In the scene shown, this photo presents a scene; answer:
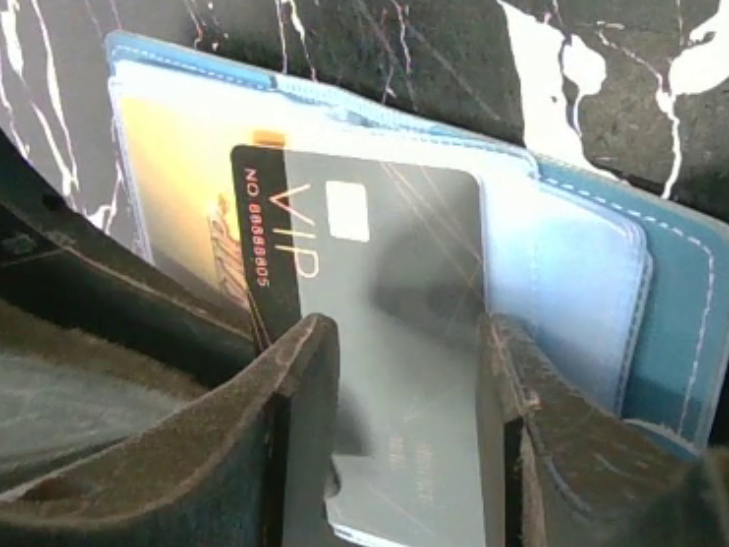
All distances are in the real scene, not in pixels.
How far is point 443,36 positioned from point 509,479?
2.91 inches

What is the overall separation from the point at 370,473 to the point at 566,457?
105 millimetres

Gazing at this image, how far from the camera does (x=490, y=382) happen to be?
0.13m

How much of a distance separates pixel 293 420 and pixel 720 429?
6.5cm

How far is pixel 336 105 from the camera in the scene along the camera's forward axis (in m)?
0.16

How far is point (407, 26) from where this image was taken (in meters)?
0.15

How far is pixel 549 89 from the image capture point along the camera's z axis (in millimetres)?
128

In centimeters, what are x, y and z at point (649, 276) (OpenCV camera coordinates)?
(4.2, 0.0, 12.2)

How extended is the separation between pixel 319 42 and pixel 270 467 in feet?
0.30

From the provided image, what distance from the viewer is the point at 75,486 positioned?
78 millimetres

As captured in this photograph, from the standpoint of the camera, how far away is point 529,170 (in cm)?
13.4

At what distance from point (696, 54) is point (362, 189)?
0.214 feet

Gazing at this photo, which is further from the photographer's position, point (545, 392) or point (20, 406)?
point (20, 406)

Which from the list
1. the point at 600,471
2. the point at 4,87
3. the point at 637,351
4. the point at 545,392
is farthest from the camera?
the point at 4,87

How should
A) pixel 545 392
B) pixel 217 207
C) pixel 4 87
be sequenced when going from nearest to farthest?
pixel 545 392, pixel 217 207, pixel 4 87

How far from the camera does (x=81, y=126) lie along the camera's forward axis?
0.887ft

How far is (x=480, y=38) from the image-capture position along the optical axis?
135 mm

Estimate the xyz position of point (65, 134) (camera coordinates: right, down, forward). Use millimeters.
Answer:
(-95, -45, 282)

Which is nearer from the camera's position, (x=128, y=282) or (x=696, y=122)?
(x=696, y=122)

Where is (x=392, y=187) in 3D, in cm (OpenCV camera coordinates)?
(0.5, -1.5, 15.0)

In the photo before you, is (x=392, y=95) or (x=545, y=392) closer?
(x=545, y=392)

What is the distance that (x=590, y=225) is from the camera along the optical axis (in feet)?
0.42
